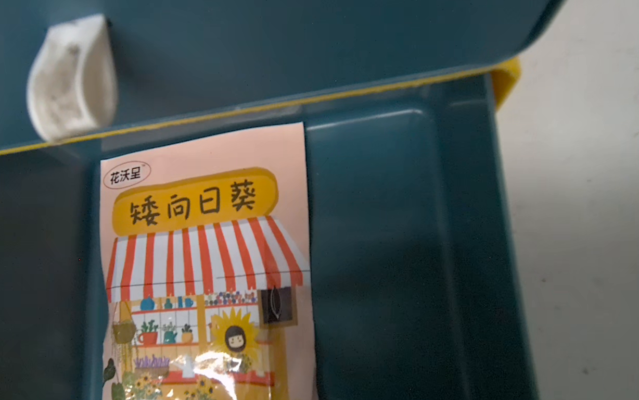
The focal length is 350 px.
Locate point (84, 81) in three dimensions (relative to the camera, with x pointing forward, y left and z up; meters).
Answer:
(0.059, 0.042, 0.019)

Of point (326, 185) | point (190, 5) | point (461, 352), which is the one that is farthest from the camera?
point (326, 185)

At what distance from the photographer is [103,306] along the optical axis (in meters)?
0.165

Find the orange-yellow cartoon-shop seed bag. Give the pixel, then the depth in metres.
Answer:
(208, 302), 0.156 metres

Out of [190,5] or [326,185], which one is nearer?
[190,5]

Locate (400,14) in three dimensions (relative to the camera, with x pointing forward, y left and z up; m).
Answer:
(0.079, -0.016, 0.035)

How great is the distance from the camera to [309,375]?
5.80 inches

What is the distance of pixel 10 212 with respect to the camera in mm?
131

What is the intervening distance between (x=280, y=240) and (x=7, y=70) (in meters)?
0.111

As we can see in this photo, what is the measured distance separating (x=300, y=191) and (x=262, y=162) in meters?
0.023

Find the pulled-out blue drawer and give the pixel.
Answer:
(409, 302)

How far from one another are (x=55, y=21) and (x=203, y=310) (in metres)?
0.122

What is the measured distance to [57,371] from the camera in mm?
141

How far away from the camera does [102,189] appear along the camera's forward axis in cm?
17.6

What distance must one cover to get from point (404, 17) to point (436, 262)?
10.4 centimetres

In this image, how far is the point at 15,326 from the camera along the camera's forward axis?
12.6 cm

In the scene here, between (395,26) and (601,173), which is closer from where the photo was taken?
(395,26)

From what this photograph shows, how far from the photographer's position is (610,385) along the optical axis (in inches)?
5.56

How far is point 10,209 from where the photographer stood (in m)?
0.131
